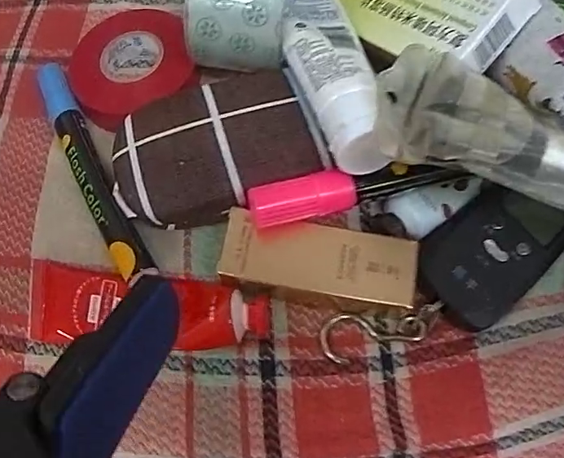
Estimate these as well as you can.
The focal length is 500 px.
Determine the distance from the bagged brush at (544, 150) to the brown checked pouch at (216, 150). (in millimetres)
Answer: Roughly 132 millimetres.
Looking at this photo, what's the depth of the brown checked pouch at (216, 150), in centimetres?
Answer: Roughly 20.6 centimetres.
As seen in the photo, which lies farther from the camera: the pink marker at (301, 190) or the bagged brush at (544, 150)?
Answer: The pink marker.
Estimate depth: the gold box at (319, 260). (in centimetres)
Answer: Roughly 20.2 centimetres.
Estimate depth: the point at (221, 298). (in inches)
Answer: Roughly 7.9 inches.
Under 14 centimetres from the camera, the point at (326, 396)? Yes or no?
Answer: No.
